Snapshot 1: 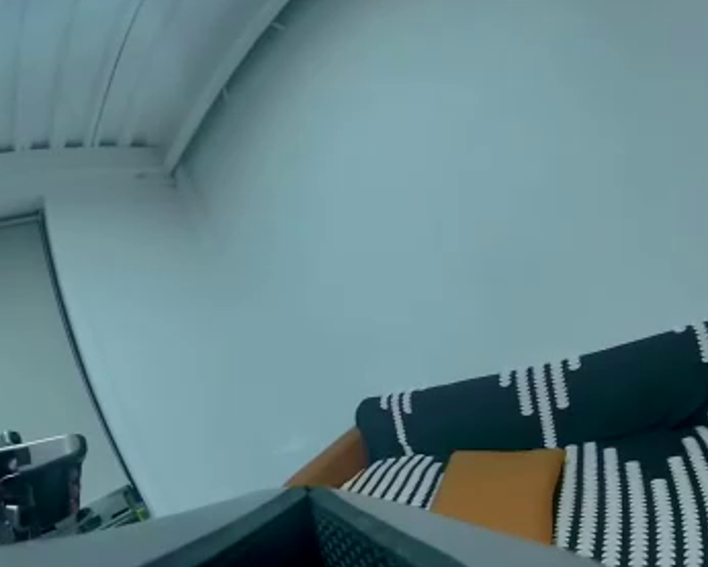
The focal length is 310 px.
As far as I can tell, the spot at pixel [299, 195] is 1.51 metres from the camera.
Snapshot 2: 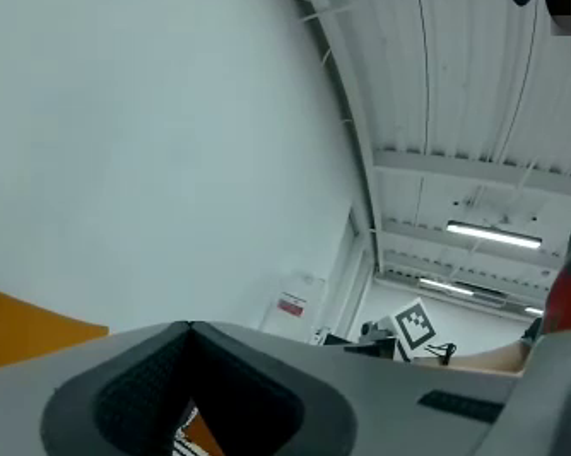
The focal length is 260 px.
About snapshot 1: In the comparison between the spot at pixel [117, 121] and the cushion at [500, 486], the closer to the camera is the cushion at [500, 486].
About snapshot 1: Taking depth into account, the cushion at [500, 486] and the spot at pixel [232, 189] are 1.93 metres apart.
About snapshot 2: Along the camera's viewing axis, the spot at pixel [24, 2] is 0.22 metres out.
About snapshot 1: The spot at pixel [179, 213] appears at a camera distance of 2.01 metres.
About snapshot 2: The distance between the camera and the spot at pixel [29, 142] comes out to 0.34 metres.
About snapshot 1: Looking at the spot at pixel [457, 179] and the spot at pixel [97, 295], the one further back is the spot at pixel [97, 295].
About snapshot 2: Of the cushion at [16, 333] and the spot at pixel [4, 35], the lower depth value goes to the spot at pixel [4, 35].
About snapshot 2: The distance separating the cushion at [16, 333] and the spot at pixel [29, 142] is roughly 0.44 metres.
